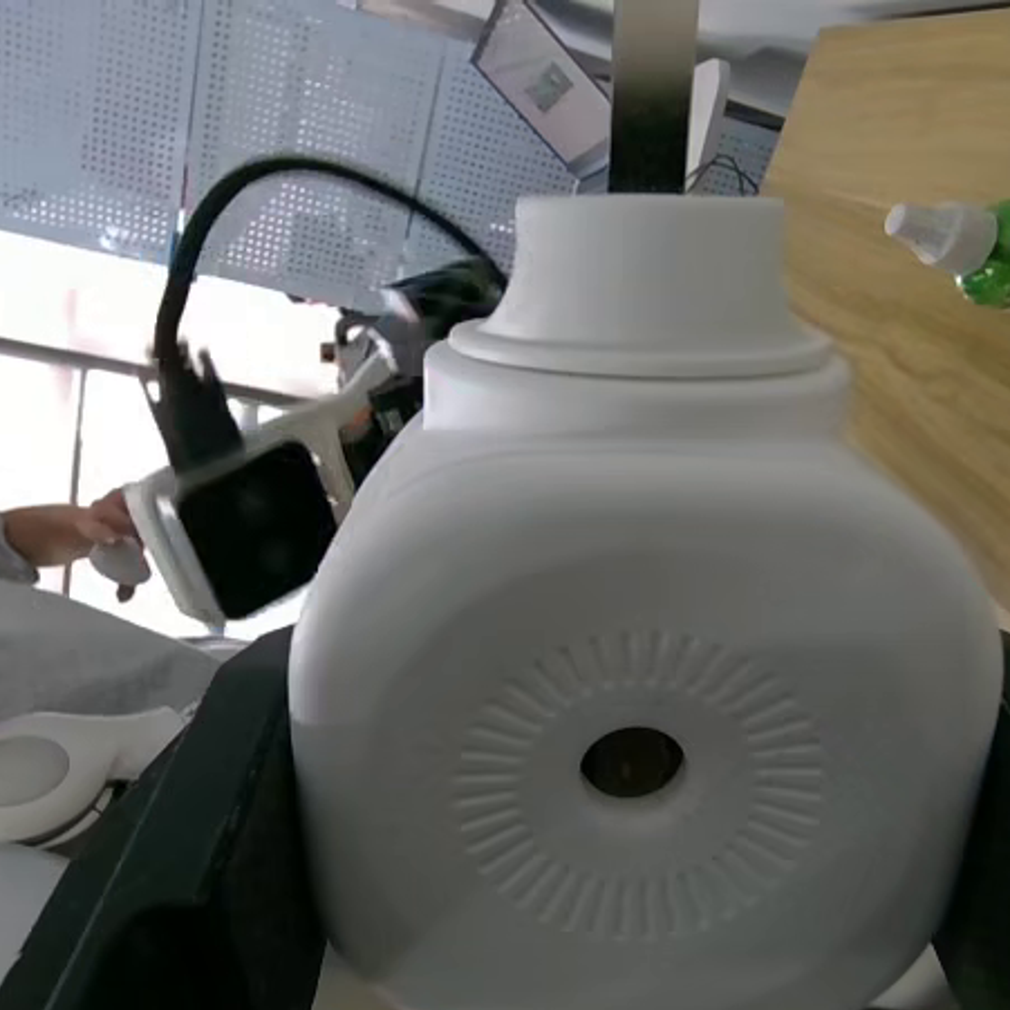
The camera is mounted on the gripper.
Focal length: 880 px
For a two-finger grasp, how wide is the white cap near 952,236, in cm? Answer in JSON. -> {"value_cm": 2.6}
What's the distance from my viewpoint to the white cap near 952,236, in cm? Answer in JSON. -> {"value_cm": 37.3}
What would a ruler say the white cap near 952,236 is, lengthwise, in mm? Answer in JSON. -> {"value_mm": 41}
